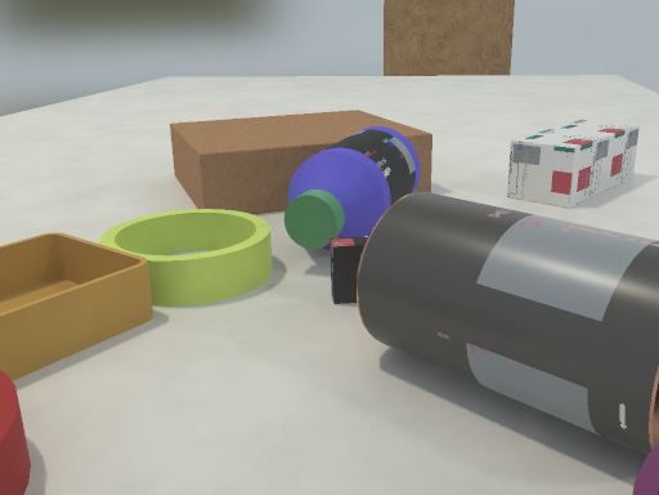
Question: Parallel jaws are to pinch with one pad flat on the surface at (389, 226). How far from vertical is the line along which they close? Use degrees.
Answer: 40°.

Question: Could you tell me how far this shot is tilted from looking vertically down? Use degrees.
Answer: 71°.

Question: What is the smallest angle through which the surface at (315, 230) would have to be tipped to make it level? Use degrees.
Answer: 90°.

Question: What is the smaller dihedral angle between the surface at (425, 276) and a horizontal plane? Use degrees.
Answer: 65°.

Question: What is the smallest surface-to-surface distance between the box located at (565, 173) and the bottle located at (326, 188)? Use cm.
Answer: 8.0 cm.

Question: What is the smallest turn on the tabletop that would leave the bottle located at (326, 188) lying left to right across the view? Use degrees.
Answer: 70°.

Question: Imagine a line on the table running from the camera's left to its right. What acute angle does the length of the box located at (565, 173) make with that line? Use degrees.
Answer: 47°.

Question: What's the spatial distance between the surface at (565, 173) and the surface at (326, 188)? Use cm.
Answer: 20.0 cm.

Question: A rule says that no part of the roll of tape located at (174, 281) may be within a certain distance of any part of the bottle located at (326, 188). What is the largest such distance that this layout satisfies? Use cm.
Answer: 0.9 cm.

